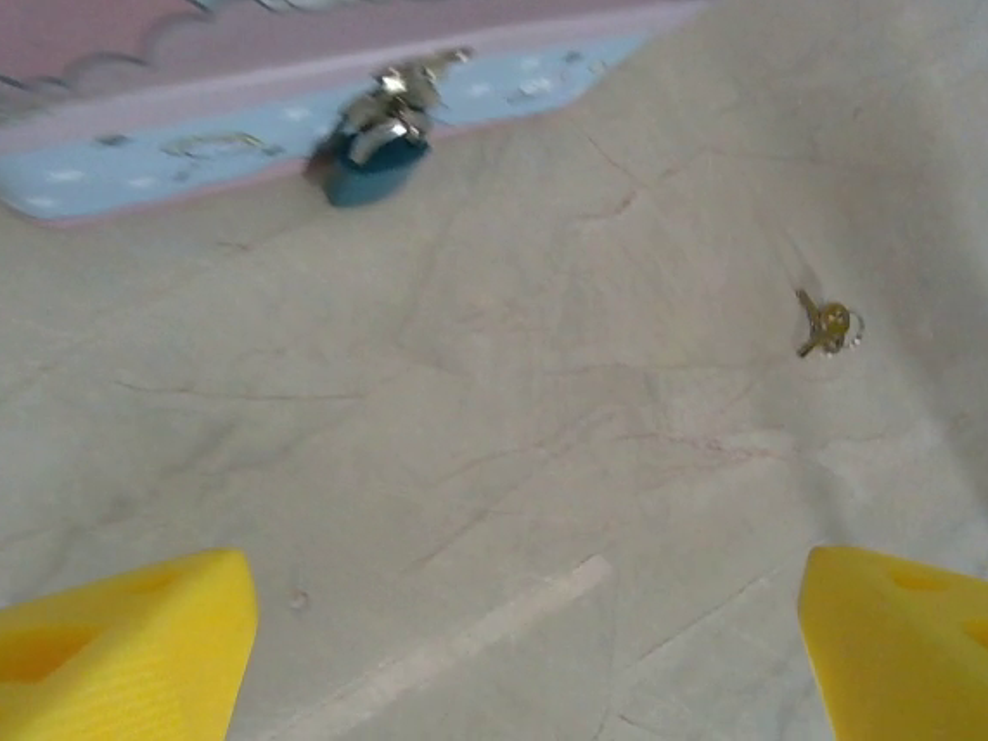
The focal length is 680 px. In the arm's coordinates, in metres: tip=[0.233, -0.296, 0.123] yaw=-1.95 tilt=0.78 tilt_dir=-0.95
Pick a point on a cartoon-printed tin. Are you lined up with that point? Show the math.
Cartoon-printed tin: at (172, 56)
Where the gripper would land if it went straight down: (345, 519)
Offset right in the picture ≈ -0.049 m
Offset up in the picture ≈ 0.080 m
Picture right, in the arm's axes = (cos(yaw), sin(yaw)) = (cos(-1.95), sin(-1.95)) = (-0.370, -0.929)
Picture up, in the arm's axes = (-sin(yaw), cos(yaw)) = (0.929, -0.370)
Move = offset right × picture right + offset up × picture up = -0.049 × (-0.370, -0.929) + 0.080 × (0.929, -0.370) = (0.092, 0.016) m
New position = tip + move = (0.233, -0.296) + (0.092, 0.016) = (0.325, -0.280) m
Distance to move = √(0.092² + 0.016²) = 0.093 m
Lined up (within 0.02 m)? 0.093 ≥ 0.02, so no
